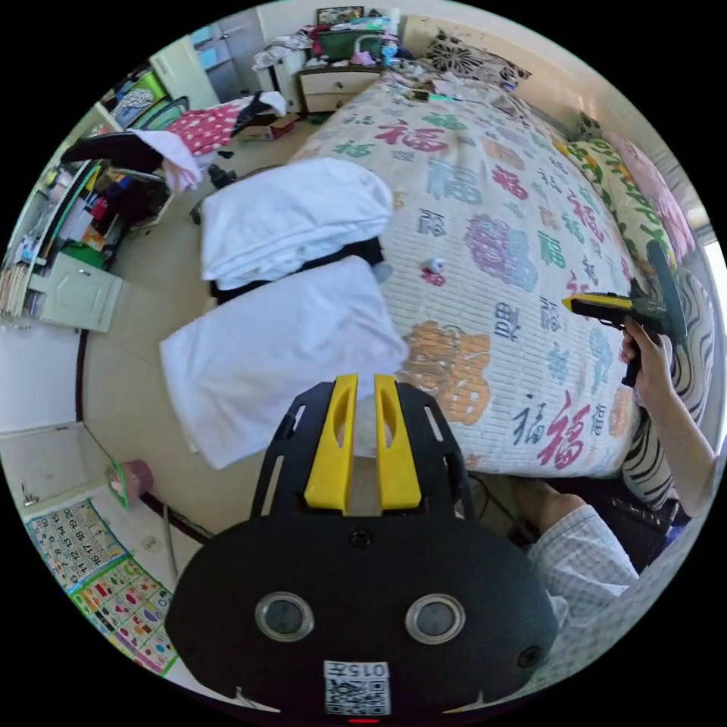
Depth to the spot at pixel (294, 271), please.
The camera is separated from the spot at pixel (294, 271) by 30.4 centimeters.
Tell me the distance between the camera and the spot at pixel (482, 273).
The distance from the camera to the spot at pixel (482, 273) is 39.0 centimeters.
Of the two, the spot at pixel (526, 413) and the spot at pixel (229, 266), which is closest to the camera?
Between the spot at pixel (526, 413) and the spot at pixel (229, 266), the one more in the foreground is the spot at pixel (229, 266).
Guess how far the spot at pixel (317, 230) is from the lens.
As far as I can tell, the spot at pixel (317, 230) is 26.7 centimeters from the camera.
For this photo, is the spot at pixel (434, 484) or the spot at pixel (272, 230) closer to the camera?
Looking at the spot at pixel (434, 484) and the spot at pixel (272, 230), what sits nearer the lens is the spot at pixel (434, 484).
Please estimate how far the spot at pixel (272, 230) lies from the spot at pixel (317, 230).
The spot at pixel (272, 230) and the spot at pixel (317, 230) are 6.6 centimeters apart.
